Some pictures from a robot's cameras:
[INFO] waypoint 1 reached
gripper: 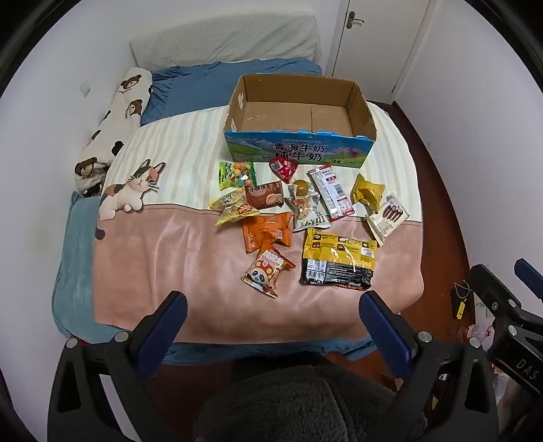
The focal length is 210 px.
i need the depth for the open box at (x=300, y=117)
65.0 centimeters
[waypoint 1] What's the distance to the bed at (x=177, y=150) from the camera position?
59.4 centimeters
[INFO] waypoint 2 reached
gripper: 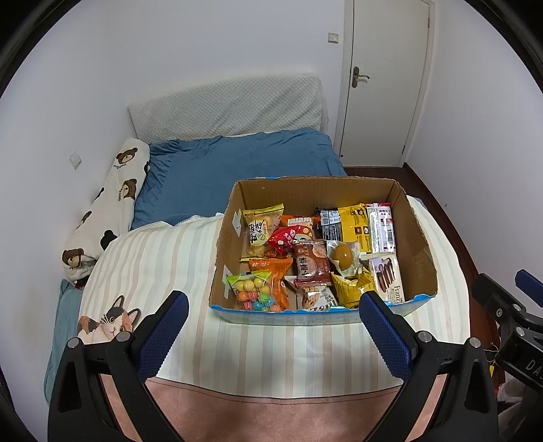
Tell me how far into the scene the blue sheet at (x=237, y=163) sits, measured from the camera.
122.5 centimeters
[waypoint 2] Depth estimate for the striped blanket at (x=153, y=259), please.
40.1 centimeters
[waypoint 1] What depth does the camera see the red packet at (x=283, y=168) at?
57.1 centimeters
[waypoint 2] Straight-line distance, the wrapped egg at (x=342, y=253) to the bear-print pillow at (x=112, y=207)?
116.4 centimeters
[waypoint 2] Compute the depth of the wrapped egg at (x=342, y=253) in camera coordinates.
34.1 centimeters
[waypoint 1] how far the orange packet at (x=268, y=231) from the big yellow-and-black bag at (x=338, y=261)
19.1 centimeters
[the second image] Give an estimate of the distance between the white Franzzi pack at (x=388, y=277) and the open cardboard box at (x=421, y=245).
8.1 centimeters
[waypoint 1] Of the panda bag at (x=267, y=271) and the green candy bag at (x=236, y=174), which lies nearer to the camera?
the panda bag
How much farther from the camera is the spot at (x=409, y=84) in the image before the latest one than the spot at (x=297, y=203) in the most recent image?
115.3 centimeters
